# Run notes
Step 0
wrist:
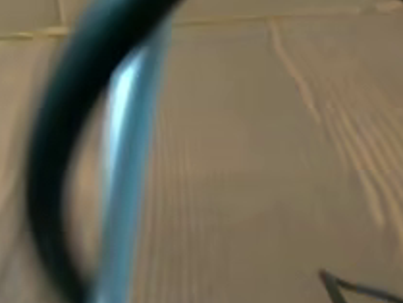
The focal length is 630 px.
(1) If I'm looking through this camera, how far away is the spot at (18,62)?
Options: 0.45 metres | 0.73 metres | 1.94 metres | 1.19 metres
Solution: 0.73 metres
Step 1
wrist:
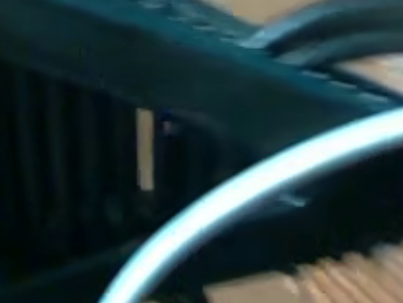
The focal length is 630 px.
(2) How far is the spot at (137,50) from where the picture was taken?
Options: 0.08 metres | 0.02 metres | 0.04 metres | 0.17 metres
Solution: 0.08 metres
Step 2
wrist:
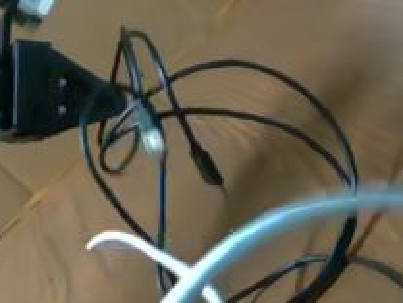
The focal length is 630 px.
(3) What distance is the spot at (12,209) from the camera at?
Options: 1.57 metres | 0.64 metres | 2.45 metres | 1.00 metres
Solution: 1.00 metres
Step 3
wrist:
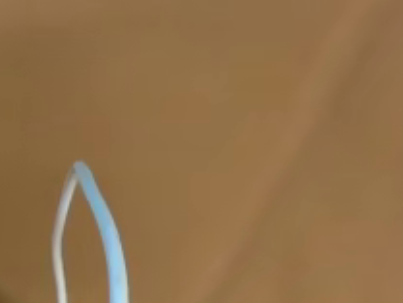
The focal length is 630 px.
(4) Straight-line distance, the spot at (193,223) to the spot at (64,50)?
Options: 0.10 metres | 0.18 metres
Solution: 0.10 metres
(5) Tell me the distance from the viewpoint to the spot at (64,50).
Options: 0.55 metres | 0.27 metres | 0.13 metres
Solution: 0.27 metres
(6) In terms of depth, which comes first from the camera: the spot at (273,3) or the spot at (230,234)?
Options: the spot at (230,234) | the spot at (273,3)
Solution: the spot at (273,3)
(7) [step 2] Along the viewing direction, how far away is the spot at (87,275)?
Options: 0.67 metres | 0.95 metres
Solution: 0.67 metres
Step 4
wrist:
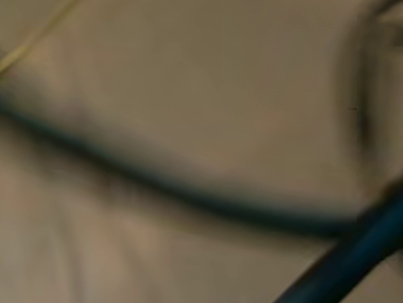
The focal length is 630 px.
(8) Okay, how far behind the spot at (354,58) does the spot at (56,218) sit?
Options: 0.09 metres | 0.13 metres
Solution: 0.09 metres
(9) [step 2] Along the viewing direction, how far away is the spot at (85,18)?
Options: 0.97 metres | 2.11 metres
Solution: 0.97 metres
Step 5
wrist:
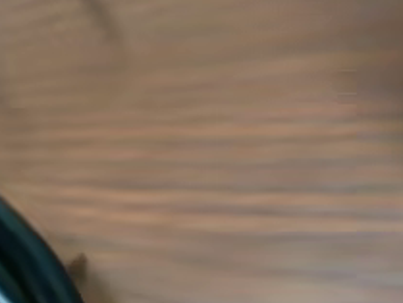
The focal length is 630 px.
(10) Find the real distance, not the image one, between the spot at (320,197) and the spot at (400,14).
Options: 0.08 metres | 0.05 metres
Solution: 0.05 metres
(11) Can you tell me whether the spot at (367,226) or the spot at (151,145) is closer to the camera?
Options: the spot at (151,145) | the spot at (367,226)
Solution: the spot at (367,226)
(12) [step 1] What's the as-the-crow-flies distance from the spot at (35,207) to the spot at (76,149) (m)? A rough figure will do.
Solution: 0.01 metres
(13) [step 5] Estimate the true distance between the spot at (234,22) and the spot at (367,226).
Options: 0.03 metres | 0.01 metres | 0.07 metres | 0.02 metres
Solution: 0.07 metres
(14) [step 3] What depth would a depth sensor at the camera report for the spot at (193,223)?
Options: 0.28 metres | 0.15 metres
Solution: 0.28 metres
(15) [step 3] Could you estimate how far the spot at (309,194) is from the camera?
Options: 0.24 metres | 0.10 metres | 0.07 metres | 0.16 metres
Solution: 0.24 metres
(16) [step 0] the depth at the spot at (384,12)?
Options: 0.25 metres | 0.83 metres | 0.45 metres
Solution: 0.83 metres
